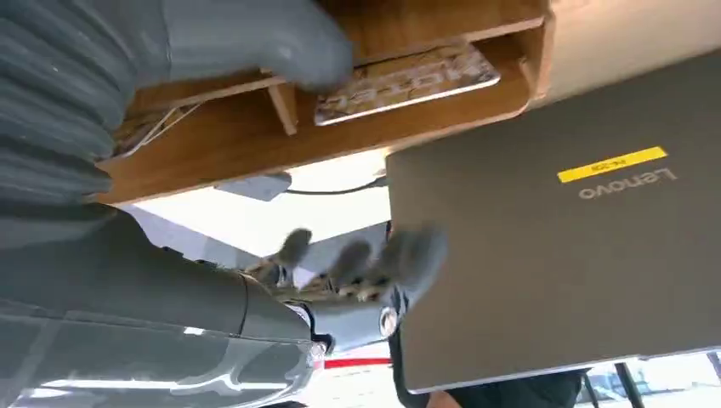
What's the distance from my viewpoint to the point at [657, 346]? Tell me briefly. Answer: Approximately 19.4 cm.
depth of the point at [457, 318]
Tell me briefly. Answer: Around 24.6 cm.
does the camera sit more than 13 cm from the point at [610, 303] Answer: Yes
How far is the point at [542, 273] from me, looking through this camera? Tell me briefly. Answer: It's roughly 24.6 cm from the lens.
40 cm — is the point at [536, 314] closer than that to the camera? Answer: Yes
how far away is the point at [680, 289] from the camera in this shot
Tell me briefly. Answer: It's roughly 20.9 cm from the lens.
